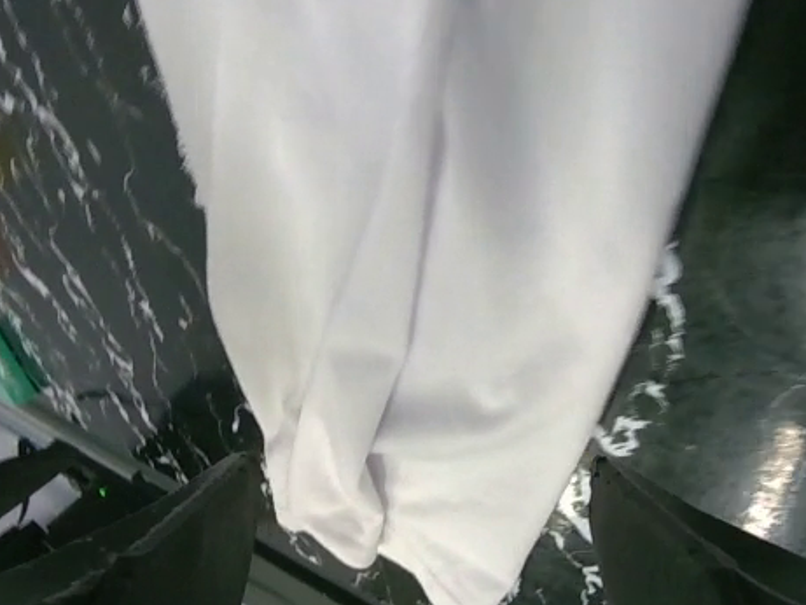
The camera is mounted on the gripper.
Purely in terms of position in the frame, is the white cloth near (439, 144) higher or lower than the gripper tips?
higher
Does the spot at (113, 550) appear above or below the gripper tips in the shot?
below
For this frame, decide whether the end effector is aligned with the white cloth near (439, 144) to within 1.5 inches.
yes
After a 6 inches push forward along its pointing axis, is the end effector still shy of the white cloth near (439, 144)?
no
